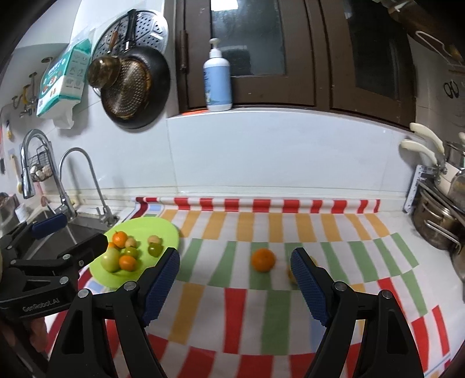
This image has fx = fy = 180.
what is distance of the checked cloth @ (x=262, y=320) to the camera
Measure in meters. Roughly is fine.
0.21 meters

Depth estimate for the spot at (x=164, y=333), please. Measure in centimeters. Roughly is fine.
19 centimeters

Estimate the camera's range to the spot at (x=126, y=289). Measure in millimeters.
65 millimeters

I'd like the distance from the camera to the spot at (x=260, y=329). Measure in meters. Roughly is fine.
0.20 meters

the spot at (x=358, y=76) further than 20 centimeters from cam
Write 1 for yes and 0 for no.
1

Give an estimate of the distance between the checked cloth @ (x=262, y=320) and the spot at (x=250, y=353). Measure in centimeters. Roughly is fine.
6 centimeters

